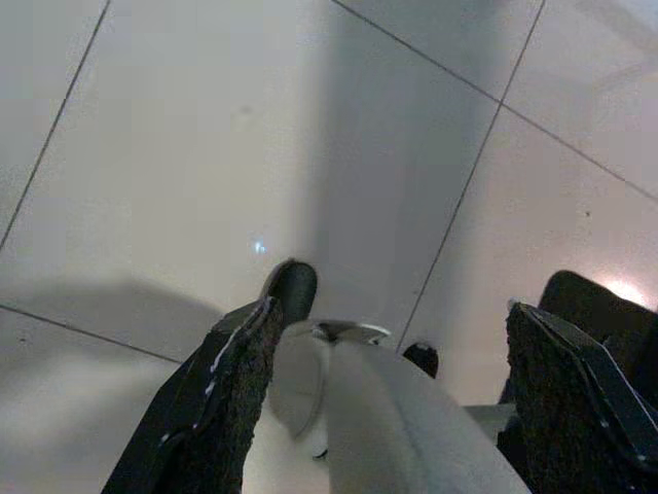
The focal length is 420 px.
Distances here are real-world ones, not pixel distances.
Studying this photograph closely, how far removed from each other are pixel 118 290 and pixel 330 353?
406mm

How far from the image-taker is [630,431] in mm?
68

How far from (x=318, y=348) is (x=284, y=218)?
33.9cm

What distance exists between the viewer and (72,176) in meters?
0.545

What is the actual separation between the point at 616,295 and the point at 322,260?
0.559 m

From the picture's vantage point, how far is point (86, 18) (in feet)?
1.785

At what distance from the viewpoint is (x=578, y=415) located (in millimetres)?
77

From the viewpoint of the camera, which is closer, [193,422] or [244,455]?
[193,422]

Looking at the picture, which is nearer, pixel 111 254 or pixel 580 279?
pixel 111 254

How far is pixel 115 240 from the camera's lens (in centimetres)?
56.1

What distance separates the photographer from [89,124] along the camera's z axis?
0.548 m

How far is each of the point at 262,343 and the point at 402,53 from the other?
0.654m

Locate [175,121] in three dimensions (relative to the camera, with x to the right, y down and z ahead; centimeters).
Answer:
(-22.6, -17.2, 57.4)

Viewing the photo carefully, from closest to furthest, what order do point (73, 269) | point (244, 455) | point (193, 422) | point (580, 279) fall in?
1. point (193, 422)
2. point (244, 455)
3. point (73, 269)
4. point (580, 279)

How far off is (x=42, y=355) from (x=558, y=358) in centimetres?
64.3

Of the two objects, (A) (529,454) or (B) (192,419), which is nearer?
(B) (192,419)

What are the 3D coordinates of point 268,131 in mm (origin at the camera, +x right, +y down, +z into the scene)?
(-102, -167, 605)

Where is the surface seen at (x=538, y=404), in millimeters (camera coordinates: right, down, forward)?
(44, 35, 93)

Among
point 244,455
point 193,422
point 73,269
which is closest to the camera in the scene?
point 193,422

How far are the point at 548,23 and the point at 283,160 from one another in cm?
52.8

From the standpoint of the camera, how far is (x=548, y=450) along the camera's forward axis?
8.6 centimetres

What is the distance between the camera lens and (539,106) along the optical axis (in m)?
0.726

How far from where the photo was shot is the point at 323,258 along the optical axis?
24.93 inches
